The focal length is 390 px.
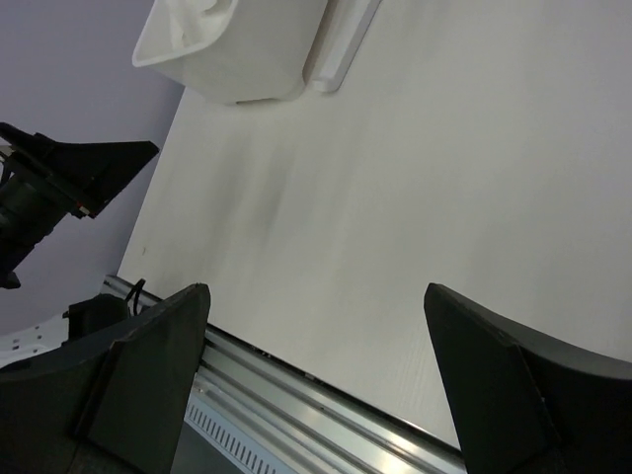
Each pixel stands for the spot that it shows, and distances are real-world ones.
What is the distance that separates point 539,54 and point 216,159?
514mm

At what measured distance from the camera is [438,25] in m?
0.473

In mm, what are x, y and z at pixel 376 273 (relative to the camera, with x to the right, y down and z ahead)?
(63, 35, 430)

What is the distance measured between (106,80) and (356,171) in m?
0.610

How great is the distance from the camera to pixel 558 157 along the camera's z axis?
13.69 inches

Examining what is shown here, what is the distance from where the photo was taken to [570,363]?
7.3 centimetres

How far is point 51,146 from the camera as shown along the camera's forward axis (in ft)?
1.075

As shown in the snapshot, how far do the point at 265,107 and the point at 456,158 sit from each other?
1.193ft

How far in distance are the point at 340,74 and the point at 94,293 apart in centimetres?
68.3

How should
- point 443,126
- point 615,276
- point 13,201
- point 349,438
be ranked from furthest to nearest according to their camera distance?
1. point 443,126
2. point 349,438
3. point 13,201
4. point 615,276

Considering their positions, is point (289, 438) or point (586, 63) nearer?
point (586, 63)

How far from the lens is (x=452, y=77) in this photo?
44.0cm

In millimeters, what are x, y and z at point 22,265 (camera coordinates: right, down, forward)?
(-565, 45, 725)

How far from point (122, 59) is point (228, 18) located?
1.547 feet

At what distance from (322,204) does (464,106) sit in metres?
0.204

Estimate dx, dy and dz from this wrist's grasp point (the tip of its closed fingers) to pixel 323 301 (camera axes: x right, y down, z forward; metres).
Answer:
(0.006, 0.053, 0.315)

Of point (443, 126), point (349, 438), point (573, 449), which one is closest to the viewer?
point (573, 449)

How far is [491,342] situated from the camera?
0.094 m

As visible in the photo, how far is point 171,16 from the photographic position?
2.129ft

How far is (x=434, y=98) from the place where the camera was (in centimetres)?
44.7

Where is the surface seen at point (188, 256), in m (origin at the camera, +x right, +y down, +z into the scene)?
(-0.228, 0.026, 0.669)

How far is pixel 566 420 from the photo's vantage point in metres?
0.066

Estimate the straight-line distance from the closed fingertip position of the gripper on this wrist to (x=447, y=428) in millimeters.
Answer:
268

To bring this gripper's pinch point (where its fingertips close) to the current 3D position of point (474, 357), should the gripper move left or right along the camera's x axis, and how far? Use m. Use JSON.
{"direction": "right", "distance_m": 0.044}

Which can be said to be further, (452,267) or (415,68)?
(415,68)

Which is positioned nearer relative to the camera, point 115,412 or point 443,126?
point 115,412

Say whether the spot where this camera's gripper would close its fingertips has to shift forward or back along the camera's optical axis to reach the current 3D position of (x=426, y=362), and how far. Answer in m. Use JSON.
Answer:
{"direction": "forward", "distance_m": 0.220}
